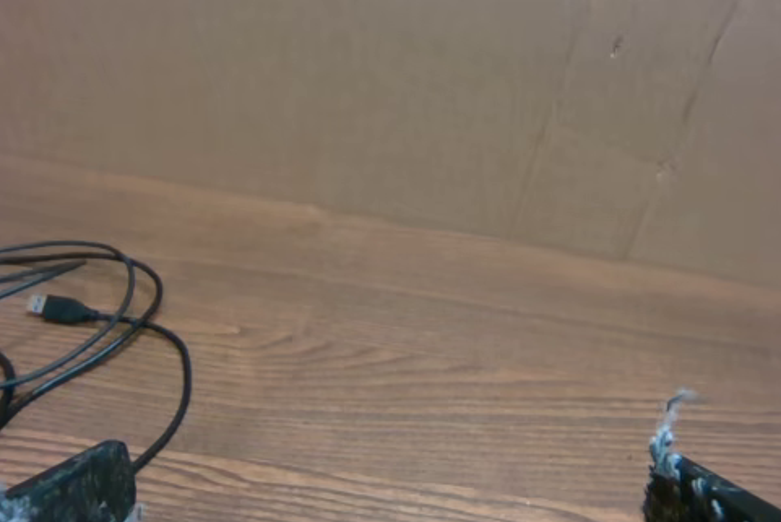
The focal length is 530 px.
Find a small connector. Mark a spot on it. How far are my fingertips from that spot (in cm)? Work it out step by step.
Where the fingertips would meet: pixel (392, 474), depth ≈ 9.5 cm
Small connector: pixel (59, 309), depth ≈ 36.2 cm
Forward = object depth - fingertip depth = 36.2 - 9.5 = 26.7 cm
Right of the fingertips ≈ -23.3 cm
Down from the fingertips ≈ -1.9 cm
Straight-line distance = √(forward² + right² + down²) = √(26.7² + (-23.3)² + (-1.9)²) = 35.5 cm
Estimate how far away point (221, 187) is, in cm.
61.2
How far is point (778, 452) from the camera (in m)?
0.384
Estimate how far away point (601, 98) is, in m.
0.558
